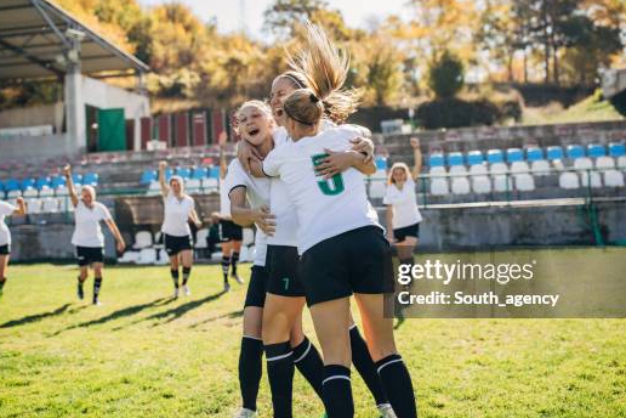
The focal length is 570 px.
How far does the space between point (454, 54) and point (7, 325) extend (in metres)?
31.7

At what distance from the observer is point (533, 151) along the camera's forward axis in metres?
19.1

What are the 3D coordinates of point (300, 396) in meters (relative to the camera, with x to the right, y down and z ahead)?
(-0.10, 1.50, 4.55)

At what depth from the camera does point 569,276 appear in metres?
7.45

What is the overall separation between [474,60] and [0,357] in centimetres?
4959

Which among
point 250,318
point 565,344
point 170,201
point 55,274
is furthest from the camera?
point 55,274

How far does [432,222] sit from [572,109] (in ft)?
116

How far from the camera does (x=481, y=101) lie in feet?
113

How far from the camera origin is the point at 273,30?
55358 millimetres

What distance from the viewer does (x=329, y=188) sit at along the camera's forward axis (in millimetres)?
3018

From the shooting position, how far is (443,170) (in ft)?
59.2

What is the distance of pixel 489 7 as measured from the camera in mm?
51679

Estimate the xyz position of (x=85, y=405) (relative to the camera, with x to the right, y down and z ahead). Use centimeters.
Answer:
(-178, 153, 448)

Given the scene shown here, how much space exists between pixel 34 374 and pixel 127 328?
2.02 metres

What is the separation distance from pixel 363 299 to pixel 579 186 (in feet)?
48.8

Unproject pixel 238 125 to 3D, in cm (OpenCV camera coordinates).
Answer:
(-50, -56, 382)

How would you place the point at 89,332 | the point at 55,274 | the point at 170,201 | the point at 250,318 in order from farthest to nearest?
the point at 55,274 → the point at 170,201 → the point at 89,332 → the point at 250,318

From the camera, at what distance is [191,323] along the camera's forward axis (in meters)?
7.60

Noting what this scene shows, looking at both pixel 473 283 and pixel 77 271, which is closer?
pixel 473 283

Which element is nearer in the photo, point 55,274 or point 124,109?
point 55,274

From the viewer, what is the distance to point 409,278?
3.78 meters

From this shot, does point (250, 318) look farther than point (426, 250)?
No

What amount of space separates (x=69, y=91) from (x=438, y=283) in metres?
28.9
